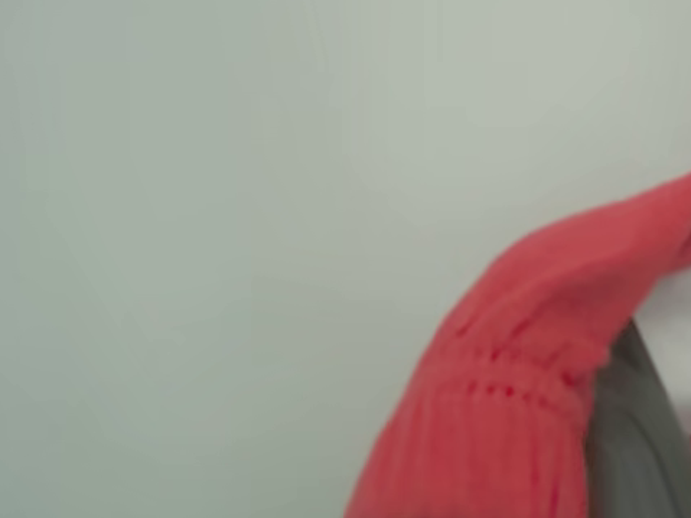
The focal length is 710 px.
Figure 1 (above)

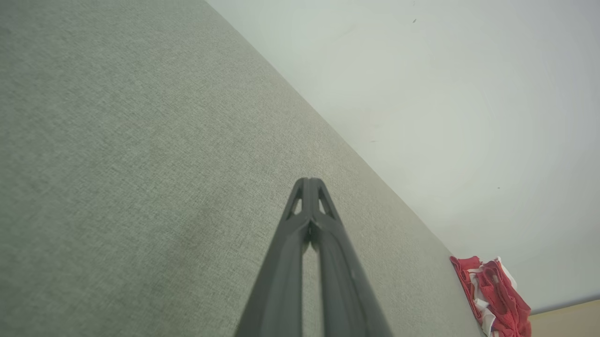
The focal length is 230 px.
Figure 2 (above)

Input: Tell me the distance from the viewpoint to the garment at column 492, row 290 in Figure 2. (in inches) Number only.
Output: 18.5
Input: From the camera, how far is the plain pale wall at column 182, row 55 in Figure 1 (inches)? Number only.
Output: 16.2
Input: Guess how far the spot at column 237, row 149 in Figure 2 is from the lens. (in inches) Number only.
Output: 8.5
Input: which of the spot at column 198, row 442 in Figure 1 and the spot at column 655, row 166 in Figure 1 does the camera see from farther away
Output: spot at column 655, row 166 in Figure 1
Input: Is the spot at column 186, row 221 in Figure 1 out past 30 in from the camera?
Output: No
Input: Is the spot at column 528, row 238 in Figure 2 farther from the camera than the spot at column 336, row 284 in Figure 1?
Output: Yes
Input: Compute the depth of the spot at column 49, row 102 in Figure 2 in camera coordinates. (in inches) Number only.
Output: 5.1
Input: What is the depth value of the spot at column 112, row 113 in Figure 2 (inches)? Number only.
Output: 6.0
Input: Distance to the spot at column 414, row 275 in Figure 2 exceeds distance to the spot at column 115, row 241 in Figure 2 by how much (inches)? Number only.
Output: 8.4
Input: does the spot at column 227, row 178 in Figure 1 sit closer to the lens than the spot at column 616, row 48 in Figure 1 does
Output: Yes
